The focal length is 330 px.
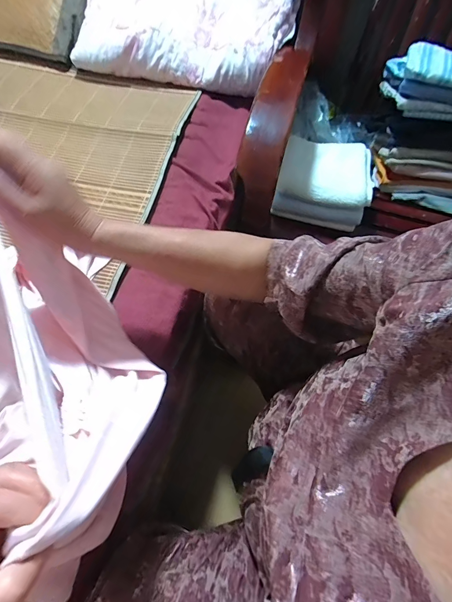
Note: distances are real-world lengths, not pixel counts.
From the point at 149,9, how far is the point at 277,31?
0.889 ft

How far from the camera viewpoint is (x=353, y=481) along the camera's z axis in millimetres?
231

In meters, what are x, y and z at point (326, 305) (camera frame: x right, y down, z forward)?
(0.102, 0.004, 0.331)

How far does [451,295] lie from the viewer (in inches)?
8.03

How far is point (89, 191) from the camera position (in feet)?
1.911

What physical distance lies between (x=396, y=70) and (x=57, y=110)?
0.715m

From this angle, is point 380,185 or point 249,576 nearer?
point 249,576

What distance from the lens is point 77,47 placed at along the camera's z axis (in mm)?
705

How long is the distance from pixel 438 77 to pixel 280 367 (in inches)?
24.50

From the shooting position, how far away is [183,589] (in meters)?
0.348

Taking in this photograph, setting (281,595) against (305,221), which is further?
(305,221)

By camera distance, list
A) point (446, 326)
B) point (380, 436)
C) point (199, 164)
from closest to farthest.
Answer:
point (446, 326) → point (380, 436) → point (199, 164)

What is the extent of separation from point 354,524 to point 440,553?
0.167 ft

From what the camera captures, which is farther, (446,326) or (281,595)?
(281,595)

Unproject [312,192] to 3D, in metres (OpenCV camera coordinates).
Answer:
(0.176, -0.219, 0.662)

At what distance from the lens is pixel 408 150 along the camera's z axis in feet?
2.364

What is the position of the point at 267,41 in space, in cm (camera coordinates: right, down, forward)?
(8.4, -51.6, 65.2)

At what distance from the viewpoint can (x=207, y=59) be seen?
683 millimetres

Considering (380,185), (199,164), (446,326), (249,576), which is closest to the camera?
(446,326)

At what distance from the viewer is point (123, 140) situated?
632 mm

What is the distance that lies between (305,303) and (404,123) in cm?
60.6

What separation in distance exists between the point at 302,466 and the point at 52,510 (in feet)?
0.657

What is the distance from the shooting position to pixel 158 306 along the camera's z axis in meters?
0.498
